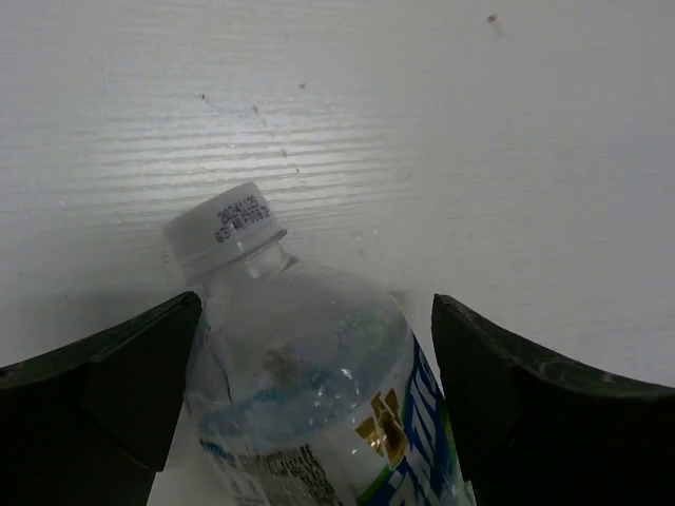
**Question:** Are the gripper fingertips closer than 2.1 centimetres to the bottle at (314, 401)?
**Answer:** No.

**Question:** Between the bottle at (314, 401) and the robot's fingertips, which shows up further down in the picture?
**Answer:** The bottle at (314, 401).

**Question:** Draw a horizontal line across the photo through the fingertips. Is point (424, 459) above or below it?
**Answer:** Below.

